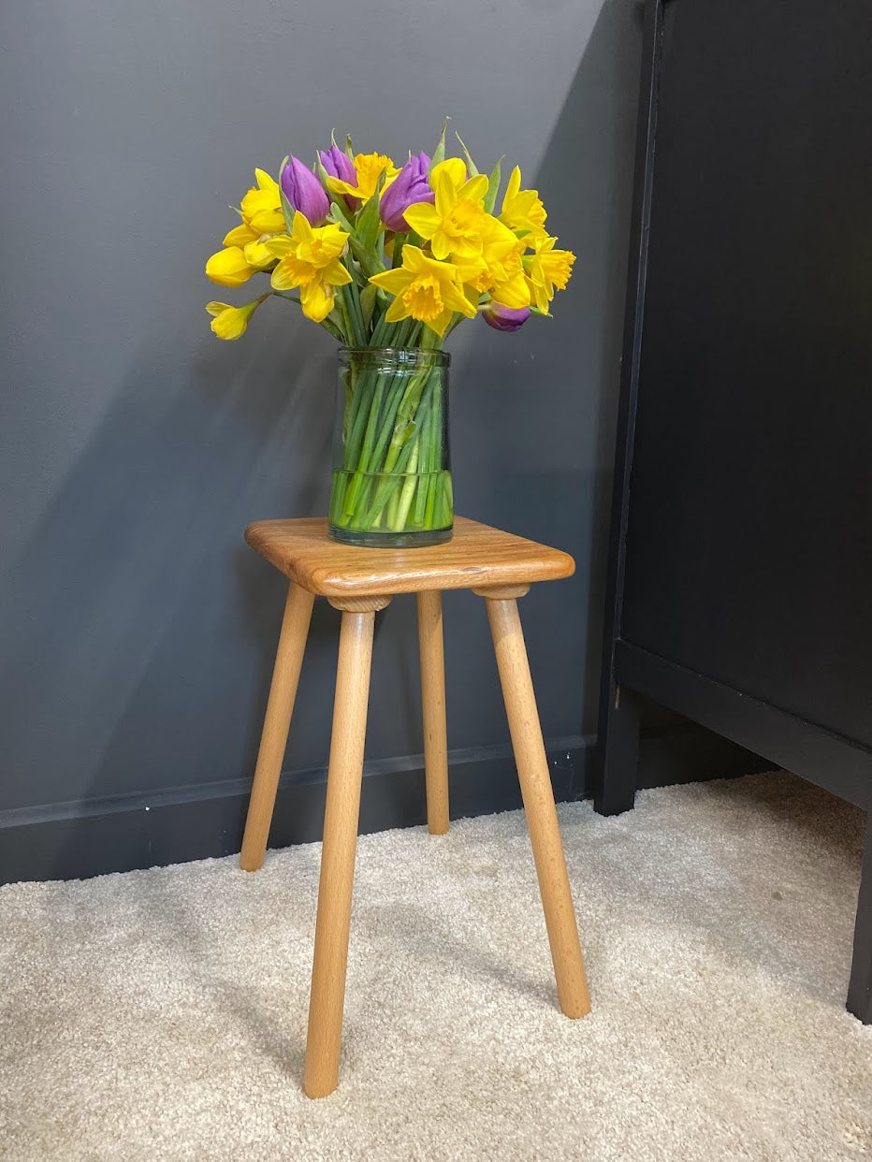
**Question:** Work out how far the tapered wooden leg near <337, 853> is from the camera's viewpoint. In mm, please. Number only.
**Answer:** 969

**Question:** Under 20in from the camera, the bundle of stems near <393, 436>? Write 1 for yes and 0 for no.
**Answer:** 0

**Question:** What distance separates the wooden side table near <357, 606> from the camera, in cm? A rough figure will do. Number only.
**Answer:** 98

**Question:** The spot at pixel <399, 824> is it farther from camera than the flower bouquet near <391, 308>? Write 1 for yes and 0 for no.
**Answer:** 1

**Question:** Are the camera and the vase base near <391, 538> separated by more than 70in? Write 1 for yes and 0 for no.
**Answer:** 0

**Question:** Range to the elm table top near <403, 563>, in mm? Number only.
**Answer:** 990

